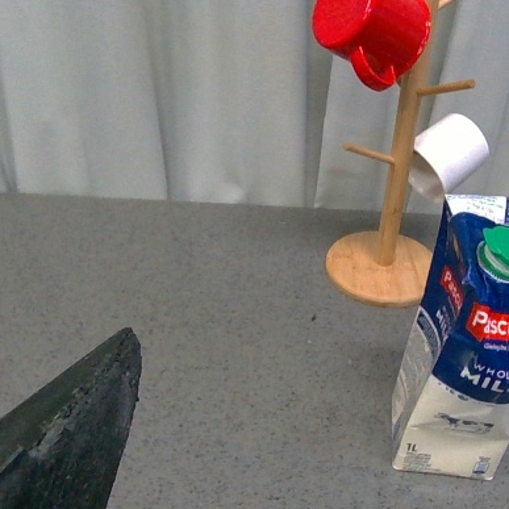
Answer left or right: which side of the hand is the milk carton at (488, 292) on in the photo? right
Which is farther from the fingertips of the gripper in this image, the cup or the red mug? the cup
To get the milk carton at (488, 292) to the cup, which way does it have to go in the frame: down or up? up
